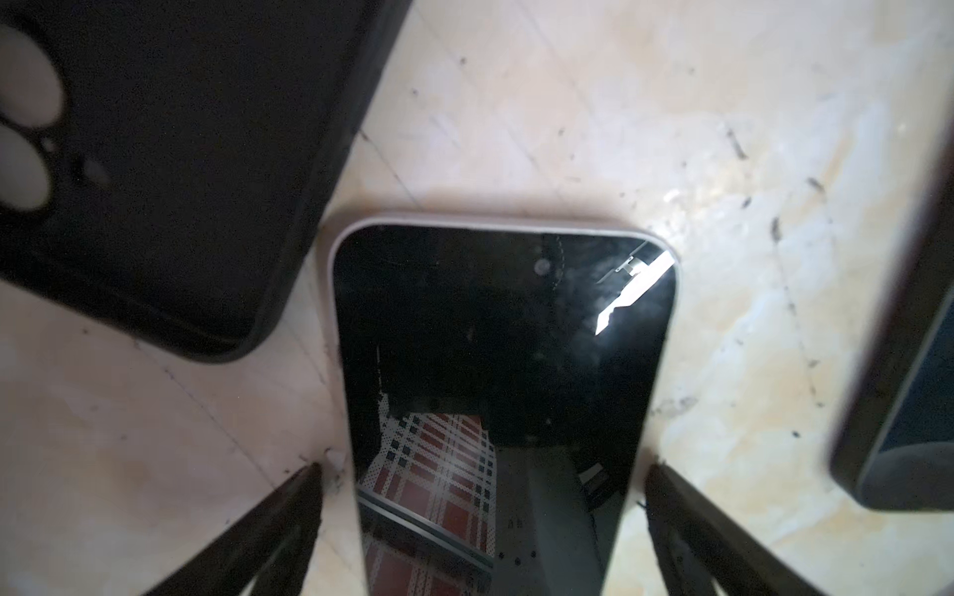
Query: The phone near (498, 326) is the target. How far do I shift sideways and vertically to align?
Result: 0.4 centimeters right, 5.0 centimeters up
